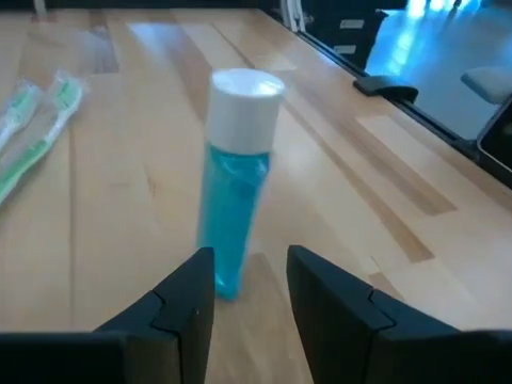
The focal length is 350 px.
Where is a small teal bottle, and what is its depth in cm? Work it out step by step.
Position in the image: (237, 181)
Edge pixels: (202, 180), (262, 187)
Apparent span = sqrt((262 - 202)^2 + (187 - 180)^2) = 60 px
True span ≈ 2.1 cm
Distance from the camera = focal length * true span / apparent span = 350 * 2.1 / 60 = 12.2 cm
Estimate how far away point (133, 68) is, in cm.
32.4
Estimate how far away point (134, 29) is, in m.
0.41
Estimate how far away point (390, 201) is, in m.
0.21
